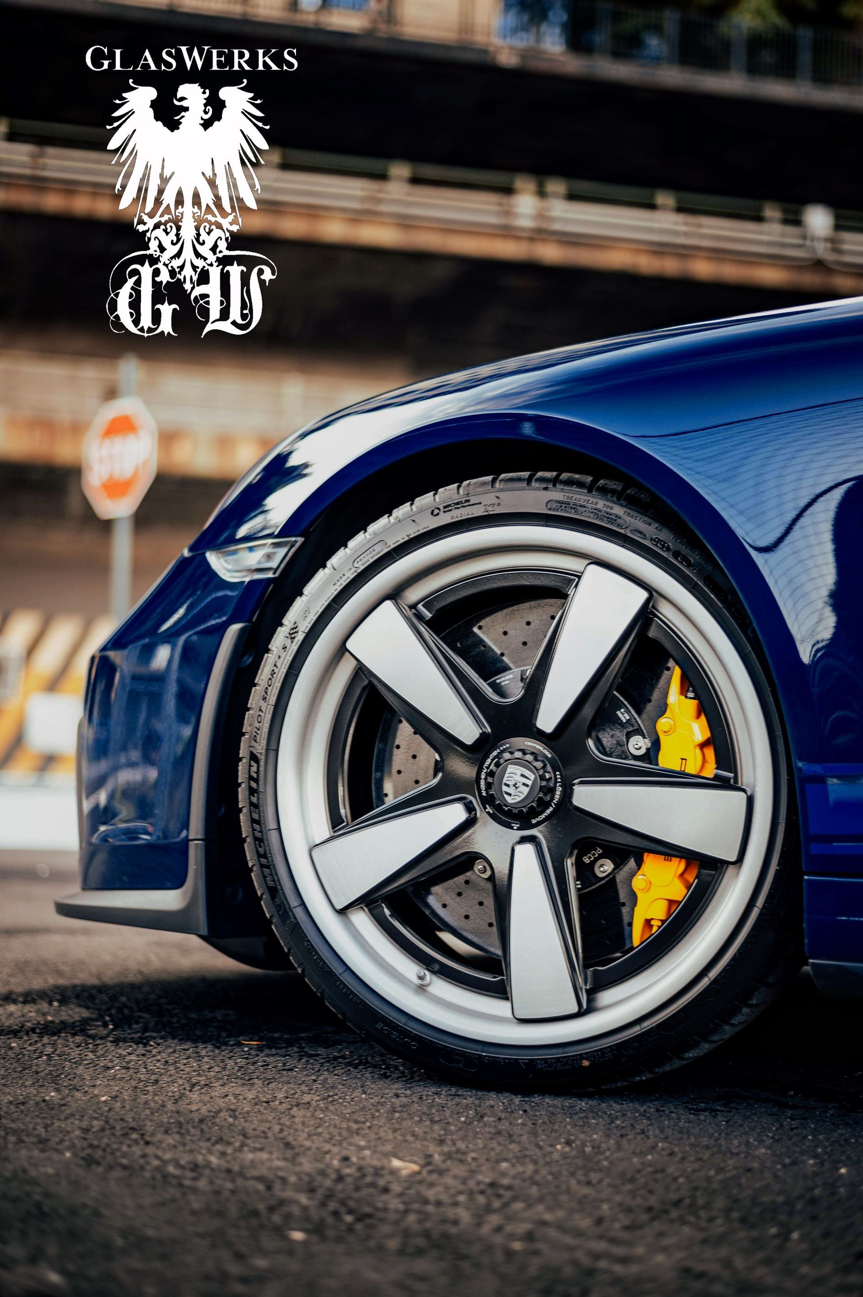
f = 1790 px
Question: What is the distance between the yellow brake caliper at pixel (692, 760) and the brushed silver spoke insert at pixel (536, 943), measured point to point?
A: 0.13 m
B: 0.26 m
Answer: B

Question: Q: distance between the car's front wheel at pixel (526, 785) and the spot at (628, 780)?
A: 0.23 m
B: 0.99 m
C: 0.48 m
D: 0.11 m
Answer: D

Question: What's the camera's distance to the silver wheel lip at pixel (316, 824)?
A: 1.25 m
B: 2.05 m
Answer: B

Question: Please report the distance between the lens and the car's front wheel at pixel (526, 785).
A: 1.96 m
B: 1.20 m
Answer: A

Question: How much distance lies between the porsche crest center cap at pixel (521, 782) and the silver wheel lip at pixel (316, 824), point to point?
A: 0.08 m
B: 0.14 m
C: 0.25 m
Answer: C

